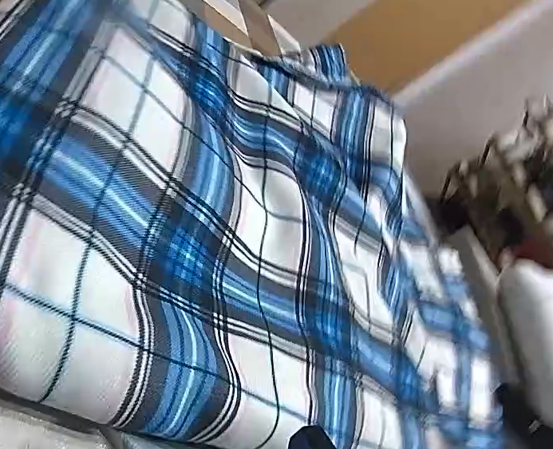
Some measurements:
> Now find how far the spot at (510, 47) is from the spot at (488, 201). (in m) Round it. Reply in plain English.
That's roughly 0.9 m.
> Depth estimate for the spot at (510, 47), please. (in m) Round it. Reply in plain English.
I'd say 1.9 m.
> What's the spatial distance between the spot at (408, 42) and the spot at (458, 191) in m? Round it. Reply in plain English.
That's roughly 0.7 m.
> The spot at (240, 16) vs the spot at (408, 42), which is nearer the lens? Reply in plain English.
It looks like the spot at (240, 16) is nearer.
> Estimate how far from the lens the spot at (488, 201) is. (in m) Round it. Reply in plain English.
1.4 m, roughly.
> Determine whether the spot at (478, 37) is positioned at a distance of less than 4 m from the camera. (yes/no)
yes
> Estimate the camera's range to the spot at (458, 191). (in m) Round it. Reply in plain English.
The spot at (458, 191) sits about 1.5 m away.
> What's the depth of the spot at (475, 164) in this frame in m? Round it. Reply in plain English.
Roughly 1.5 m from the viewpoint.
